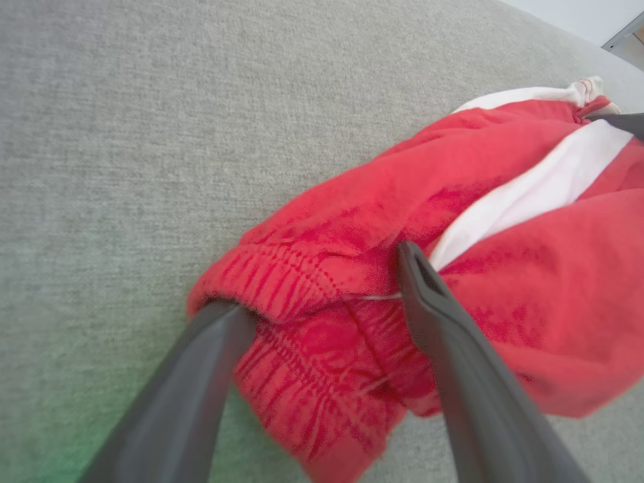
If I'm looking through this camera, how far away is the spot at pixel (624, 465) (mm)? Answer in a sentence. The distance between the lens and the spot at pixel (624, 465) is 138 mm.
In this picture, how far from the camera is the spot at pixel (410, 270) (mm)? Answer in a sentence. From where the picture was taken, the spot at pixel (410, 270) is about 93 mm away.
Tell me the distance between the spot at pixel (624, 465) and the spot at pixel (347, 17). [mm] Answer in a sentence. The direct distance between the spot at pixel (624, 465) and the spot at pixel (347, 17) works out to 247 mm.
